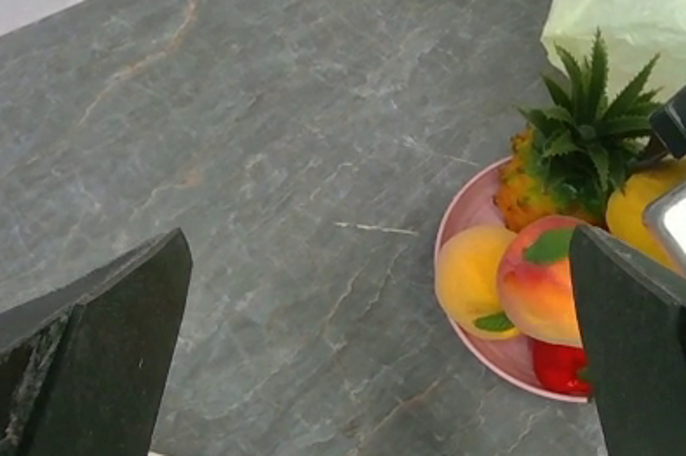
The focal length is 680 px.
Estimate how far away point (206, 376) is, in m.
0.500
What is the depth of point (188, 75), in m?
0.651
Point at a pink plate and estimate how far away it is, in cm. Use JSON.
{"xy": [472, 207], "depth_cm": 54.1}
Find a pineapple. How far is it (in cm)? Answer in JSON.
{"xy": [577, 148], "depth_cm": 39.9}
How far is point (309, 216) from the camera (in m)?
0.565
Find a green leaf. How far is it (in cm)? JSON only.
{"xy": [551, 248], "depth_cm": 38.7}
